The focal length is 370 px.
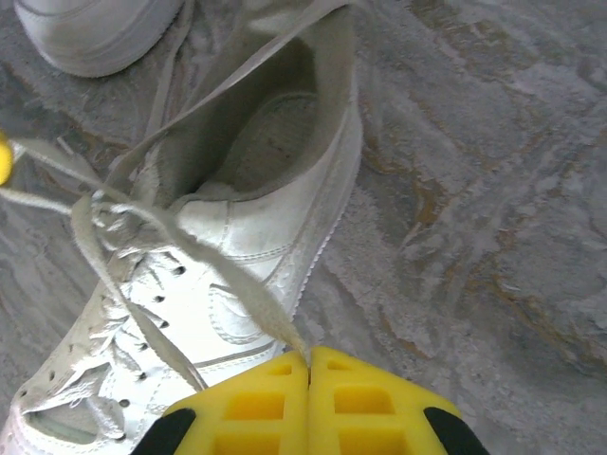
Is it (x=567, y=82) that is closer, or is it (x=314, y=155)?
(x=314, y=155)

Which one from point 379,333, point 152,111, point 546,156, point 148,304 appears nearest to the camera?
point 148,304

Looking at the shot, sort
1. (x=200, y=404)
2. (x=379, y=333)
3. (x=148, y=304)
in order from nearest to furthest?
1. (x=200, y=404)
2. (x=148, y=304)
3. (x=379, y=333)

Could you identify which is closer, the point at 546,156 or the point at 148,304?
the point at 148,304

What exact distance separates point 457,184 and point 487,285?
64 millimetres

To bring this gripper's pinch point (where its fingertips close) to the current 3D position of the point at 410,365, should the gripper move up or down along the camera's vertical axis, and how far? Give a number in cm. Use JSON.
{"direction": "down", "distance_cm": 4.2}

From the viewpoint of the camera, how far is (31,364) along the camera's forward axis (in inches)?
8.54

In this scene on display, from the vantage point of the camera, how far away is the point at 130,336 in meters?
0.139

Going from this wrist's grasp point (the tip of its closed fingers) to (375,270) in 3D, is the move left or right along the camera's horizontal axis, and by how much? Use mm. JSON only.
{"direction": "right", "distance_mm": 41}

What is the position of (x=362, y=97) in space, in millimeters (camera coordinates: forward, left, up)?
(251, -39, 89)

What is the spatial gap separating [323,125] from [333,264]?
0.097 metres

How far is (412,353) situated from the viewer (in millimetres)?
208

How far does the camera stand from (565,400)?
0.198 metres

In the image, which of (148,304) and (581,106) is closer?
(148,304)

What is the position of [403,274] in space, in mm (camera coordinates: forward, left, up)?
(220, -59, -28)

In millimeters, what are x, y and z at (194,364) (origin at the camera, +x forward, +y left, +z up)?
(155, 46, -57)

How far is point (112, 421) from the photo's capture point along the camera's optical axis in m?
0.144

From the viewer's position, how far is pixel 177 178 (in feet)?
0.457

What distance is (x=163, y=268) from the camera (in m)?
0.129

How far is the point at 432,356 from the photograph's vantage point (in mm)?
207

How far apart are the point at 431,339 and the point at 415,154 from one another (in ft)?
0.375

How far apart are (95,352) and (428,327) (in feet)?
0.547

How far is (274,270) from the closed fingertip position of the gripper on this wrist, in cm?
6.5

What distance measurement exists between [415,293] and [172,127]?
158 mm

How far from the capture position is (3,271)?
0.762 ft

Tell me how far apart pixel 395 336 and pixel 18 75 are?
32.0 centimetres

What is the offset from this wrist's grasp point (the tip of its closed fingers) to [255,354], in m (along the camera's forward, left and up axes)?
(0.073, 0.023, -0.022)
